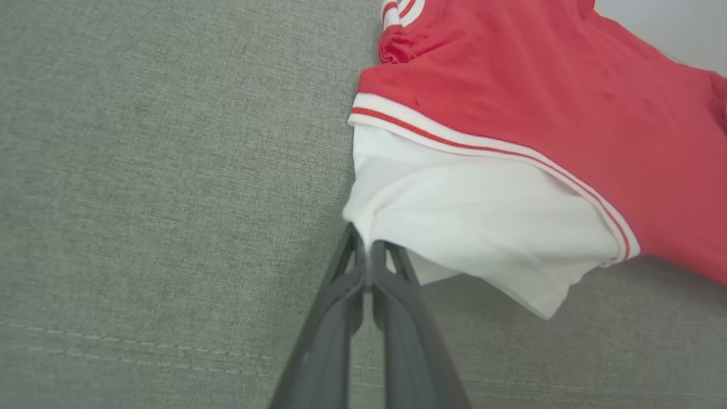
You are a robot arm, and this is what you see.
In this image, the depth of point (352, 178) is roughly 0.17 m.
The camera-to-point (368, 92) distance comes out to 0.19 m.
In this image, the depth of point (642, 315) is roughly 0.20 m.
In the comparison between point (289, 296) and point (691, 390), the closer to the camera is point (289, 296).
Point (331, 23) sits 0.21 m from the camera.
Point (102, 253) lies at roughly 0.13 m from the camera.
